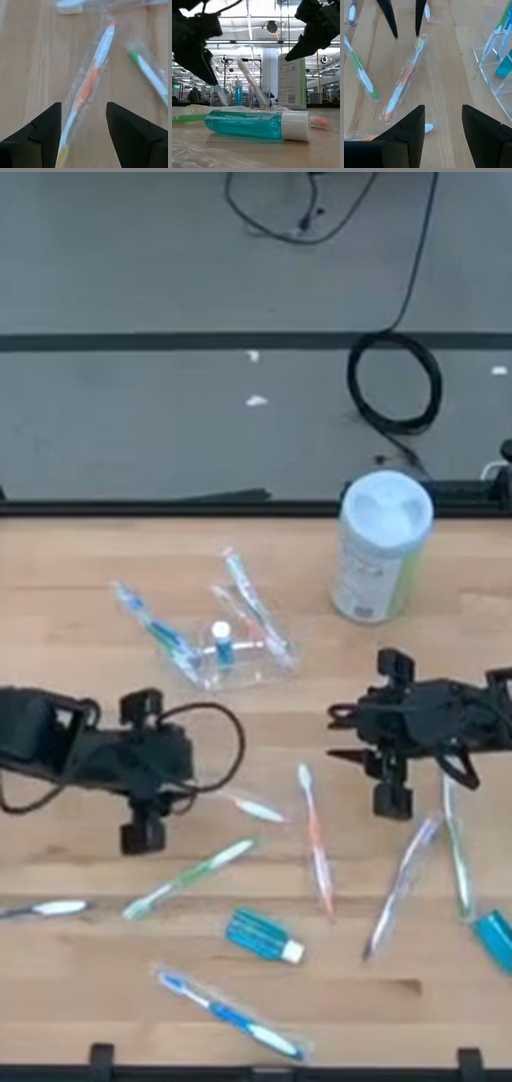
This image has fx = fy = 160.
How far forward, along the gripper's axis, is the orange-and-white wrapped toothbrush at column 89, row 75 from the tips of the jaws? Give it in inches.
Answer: 3.1
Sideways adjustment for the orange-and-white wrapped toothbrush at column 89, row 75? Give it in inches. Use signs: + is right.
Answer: 0.6
